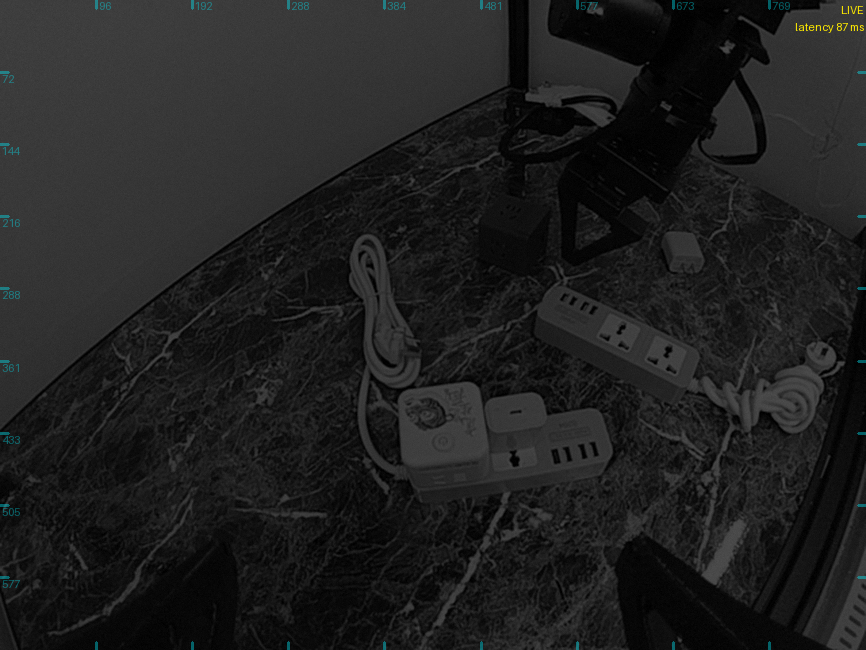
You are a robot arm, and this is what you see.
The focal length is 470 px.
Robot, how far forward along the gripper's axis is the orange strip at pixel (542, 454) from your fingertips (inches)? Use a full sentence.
The approach-axis offset between the TCP and the orange strip at pixel (542, 454) is 8.2 inches.

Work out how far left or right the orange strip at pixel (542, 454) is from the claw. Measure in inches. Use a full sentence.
Lining my fingers up with the orange strip at pixel (542, 454) takes a sideways move of 3.5 inches to the right.

